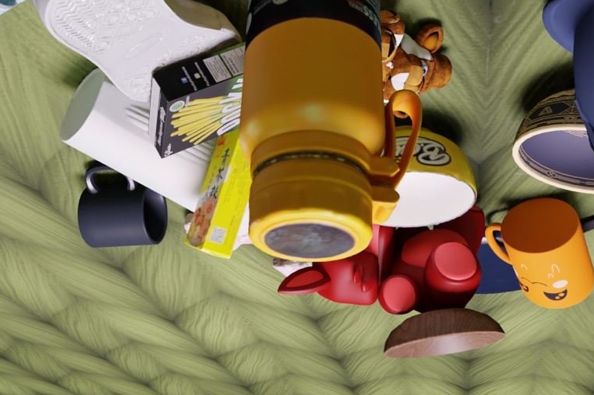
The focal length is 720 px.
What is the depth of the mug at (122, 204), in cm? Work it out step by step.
Opposite edges: (77, 205), (167, 205)
Real size across the view ≈ 9.8 cm
Size in pixels = 167 - 77 = 90 px
Depth = focal length · real size / size in pixels = 720 · 9.8 / 90 = 78.4 cm
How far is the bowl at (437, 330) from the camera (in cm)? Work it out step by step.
Opposite edges: (384, 346), (502, 329)
Real size across the view ≈ 11.8 cm
Size in pixels = √((502 - 384)² + (346 - 329)²) = 119 px
Depth = focal length · real size / size in pixels = 720 · 11.8 / 119 = 71.4 cm
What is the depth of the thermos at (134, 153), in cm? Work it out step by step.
Opposite edges: (71, 100), (205, 175)
Real size across the view ≈ 14.2 cm
Size in pixels = √((205 - 71)² + (175 - 100)²) = 154 px
Depth = focal length · real size / size in pixels = 720 · 14.2 / 154 = 66.4 cm
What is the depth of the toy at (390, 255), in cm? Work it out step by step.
Opposite edges: (278, 292), (478, 251)
Real size across the view ≈ 21.8 cm
Size in pixels = √((478 - 278)² + (292 - 251)²) = 204 px
Depth = focal length · real size / size in pixels = 720 · 21.8 / 204 = 76.9 cm
